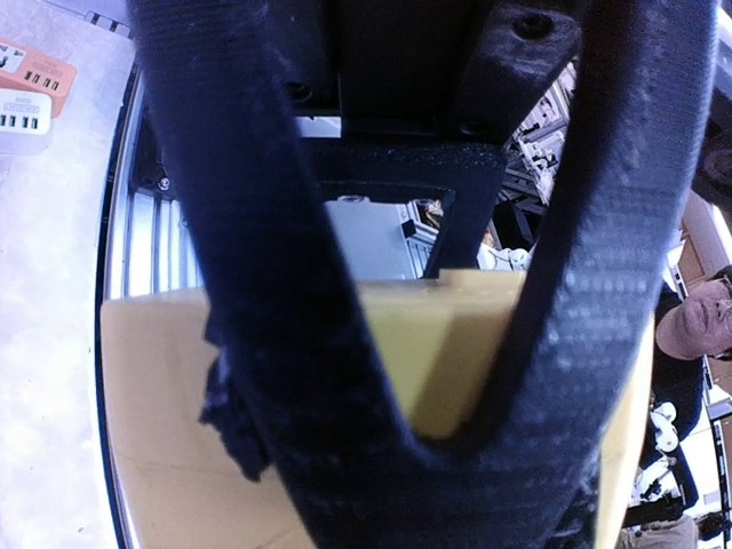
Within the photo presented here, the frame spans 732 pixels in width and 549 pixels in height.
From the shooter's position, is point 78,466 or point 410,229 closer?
point 78,466

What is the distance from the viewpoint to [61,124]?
0.30 meters

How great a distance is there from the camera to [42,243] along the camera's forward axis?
0.848 feet

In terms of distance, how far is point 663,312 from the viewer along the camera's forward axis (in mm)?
789

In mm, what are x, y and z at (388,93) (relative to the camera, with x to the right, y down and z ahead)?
(5, -41, 85)

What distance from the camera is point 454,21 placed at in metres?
0.06

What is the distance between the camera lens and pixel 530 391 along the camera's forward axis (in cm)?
3.4

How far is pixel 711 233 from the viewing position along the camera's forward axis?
349.7cm

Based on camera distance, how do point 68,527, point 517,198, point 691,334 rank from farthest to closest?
point 517,198, point 691,334, point 68,527

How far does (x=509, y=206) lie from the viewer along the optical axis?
352.2 centimetres

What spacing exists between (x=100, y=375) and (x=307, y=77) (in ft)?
0.99

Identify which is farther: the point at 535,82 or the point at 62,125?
the point at 62,125

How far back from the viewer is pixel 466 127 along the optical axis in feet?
0.30

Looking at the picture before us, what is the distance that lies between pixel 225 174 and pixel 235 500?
42 mm

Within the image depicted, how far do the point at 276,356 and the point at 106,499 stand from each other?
315 millimetres

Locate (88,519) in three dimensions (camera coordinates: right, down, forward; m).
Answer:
(-0.205, 0.181, 0.209)

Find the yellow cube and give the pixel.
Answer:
(149, 389)

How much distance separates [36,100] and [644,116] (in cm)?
41.3
